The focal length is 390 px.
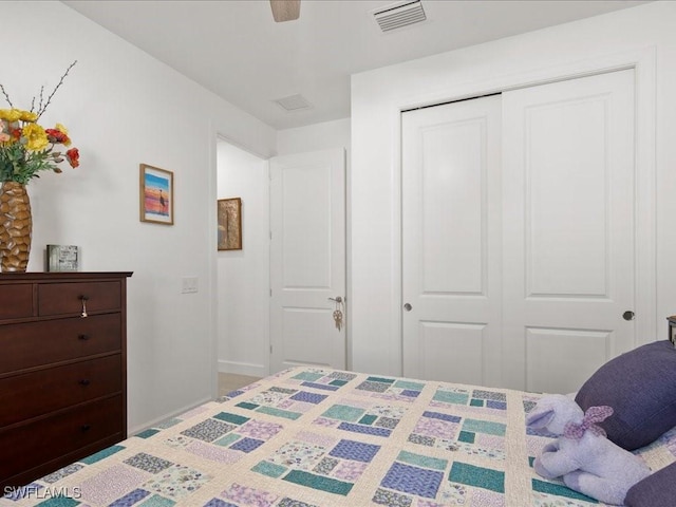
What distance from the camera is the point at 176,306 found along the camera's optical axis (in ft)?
9.76

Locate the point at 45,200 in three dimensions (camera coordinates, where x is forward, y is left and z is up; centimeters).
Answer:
(211, 159, 29)

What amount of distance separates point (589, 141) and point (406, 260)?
1.38 metres

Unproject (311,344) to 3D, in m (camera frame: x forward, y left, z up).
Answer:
(3.90, 0.27, -0.92)

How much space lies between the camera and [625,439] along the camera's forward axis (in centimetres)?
103

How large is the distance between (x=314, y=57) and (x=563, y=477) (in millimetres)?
2794

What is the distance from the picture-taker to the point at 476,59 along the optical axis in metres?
2.67

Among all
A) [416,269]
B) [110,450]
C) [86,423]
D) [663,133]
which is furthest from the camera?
[416,269]

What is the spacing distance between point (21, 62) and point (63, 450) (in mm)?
1952

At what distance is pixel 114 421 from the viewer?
6.45 ft

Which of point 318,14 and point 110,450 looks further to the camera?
point 318,14

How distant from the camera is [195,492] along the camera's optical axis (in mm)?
930

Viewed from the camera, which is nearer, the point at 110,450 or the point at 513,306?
the point at 110,450

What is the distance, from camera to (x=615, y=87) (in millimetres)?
2328

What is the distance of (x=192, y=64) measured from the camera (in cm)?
290

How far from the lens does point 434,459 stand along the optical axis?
1.09 meters

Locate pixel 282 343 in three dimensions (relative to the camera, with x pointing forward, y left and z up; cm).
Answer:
(406, 58, -95)

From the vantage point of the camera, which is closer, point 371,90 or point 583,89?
point 583,89

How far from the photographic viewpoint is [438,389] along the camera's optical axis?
5.73ft

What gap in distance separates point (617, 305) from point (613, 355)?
0.30 meters

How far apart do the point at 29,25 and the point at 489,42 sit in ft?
8.97

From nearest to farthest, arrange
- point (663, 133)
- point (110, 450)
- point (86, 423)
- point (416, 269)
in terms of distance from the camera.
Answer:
point (110, 450), point (86, 423), point (663, 133), point (416, 269)

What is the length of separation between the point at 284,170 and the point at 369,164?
1347 millimetres
